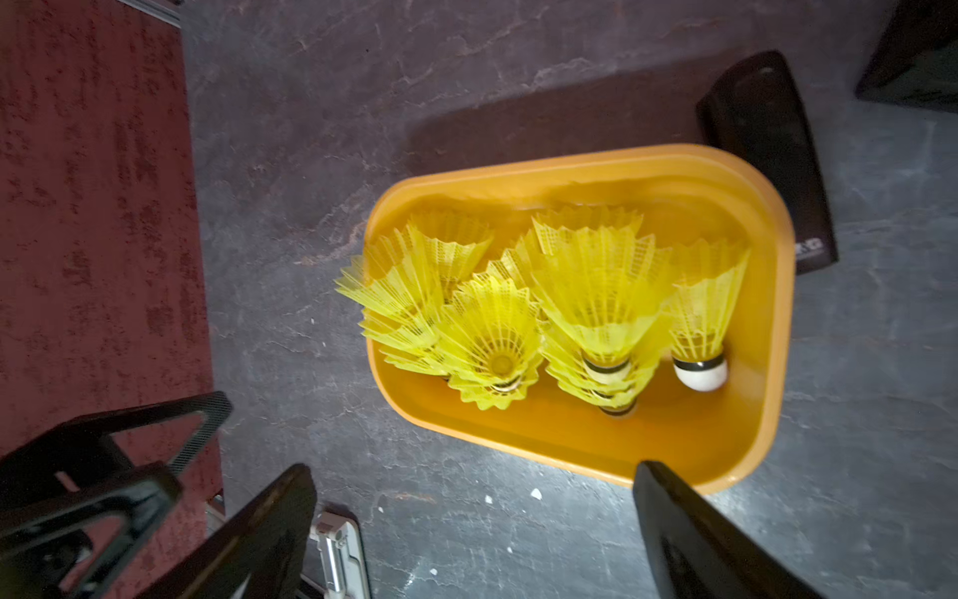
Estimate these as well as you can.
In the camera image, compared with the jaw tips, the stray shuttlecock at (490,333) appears higher.
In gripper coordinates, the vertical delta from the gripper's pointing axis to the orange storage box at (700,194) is 5.2 cm up.
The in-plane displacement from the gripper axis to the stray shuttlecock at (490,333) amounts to 1.0 cm right and 3.2 cm down.
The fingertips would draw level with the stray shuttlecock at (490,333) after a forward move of 12.2 cm.
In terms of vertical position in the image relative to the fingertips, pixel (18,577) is further down.
